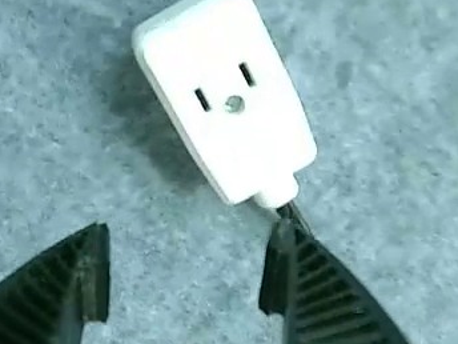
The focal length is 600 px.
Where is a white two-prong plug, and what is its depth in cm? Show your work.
Pixel: (207, 56)
Opposite edges: (179, 130), (287, 72)
Apparent size = sqrt((287 - 179)^2 + (130 - 72)^2) = 123 px
Actual size: about 2.9 cm
Distance from the camera = focal length * actual size / apparent size = 600 * 2.9 / 123 = 14.1 cm
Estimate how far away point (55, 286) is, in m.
0.103
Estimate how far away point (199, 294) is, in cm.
17.5
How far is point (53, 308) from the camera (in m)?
0.098
